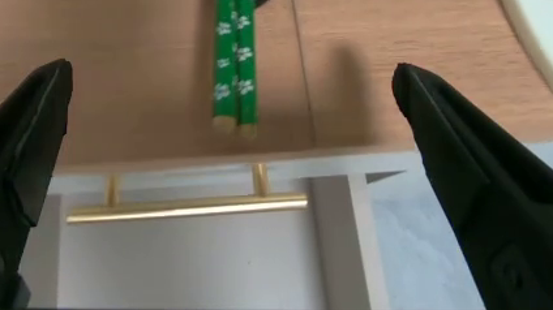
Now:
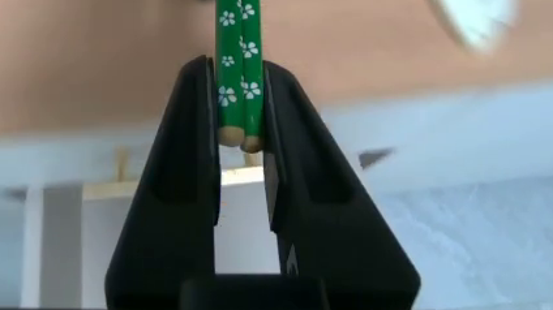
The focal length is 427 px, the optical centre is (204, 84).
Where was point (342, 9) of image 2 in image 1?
[407, 34]
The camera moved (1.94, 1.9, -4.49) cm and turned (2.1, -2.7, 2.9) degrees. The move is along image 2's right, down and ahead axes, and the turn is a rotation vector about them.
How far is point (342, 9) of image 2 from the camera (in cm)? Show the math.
Same point in image 1: (407, 34)
Lens distortion: small
With the camera's turn undone = (407, 34) rotated by (-2.1, 2.7, -2.9) degrees = (429, 38)
Shift in x = 429 - 342 = 87 px
Pixels from centre = 429 - 204 = 225 px
Depth = (focal length · move right - pixels from centre · move ahead) / shift = (427 · 1.94 - 225 · (-4.49)) / 87 = (828.38 - (-1010.25)) / 87 = 1838.63 / 87 = 21.1 cm
